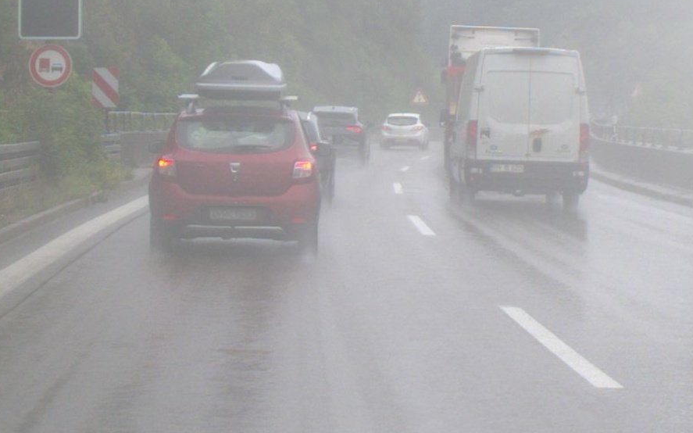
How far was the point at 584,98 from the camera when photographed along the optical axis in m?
41.6

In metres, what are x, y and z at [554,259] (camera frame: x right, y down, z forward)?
(3.75, 0.77, 48.44)

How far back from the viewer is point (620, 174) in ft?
158

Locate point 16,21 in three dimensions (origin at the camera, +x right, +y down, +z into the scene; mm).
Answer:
(-5729, -3353, 46289)

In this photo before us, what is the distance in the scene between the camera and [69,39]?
46.6 m

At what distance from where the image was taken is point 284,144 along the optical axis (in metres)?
26.2

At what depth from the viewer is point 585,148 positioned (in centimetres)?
4162

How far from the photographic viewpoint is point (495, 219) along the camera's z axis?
159 ft

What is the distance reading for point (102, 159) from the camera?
153 ft

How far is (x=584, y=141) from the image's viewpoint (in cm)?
4161

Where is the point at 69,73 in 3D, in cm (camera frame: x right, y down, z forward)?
(-484, -248, 4666)

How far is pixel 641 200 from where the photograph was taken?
48.3 metres
